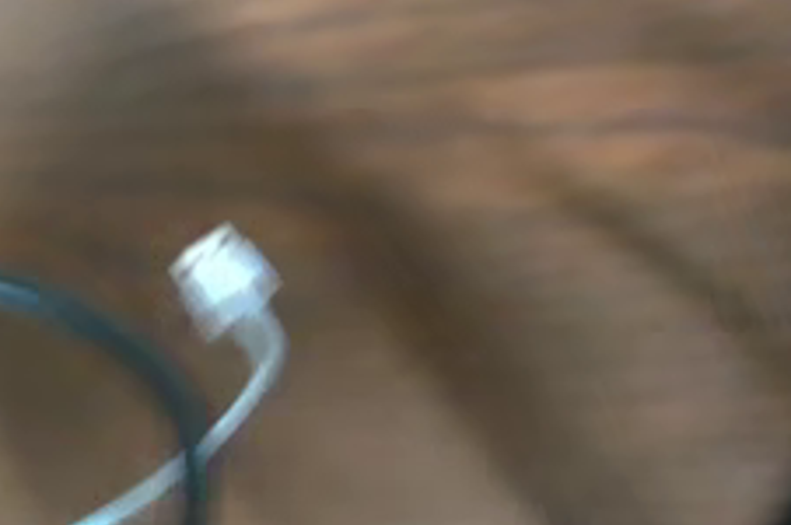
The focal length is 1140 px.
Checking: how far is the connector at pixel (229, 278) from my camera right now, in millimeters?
275 mm, roughly.

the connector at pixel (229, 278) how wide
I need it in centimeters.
Probably around 2.2 cm.

